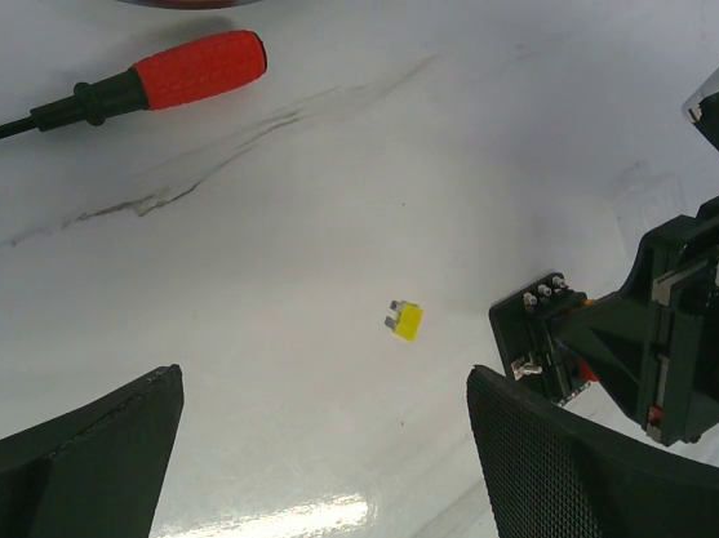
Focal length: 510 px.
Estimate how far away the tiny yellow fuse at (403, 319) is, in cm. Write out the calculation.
True size: about 1.9 cm
Edge pixels: (398, 335), (409, 303)
Size in pixels = sqrt((409 - 398)^2 + (335 - 303)^2) = 34 px
Distance = focal length * true size / size in pixels = 510 * 1.9 / 34 = 28.5 cm
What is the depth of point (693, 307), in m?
0.183
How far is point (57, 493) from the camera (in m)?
0.086
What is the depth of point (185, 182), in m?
0.224
